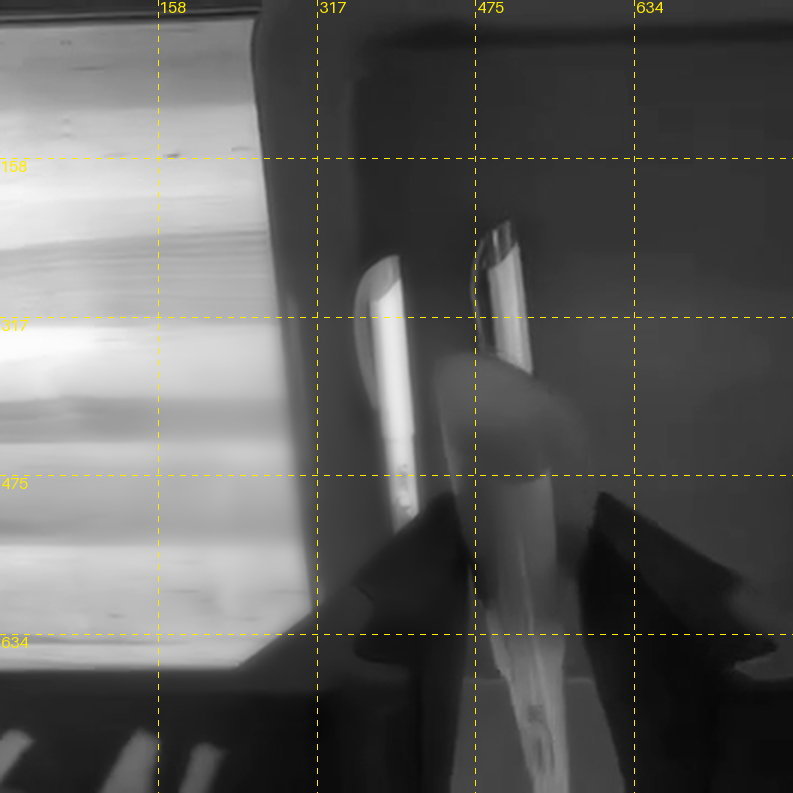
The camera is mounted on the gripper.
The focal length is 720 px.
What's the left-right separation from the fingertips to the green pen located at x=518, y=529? Left 3 mm
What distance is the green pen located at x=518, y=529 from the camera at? 91 mm
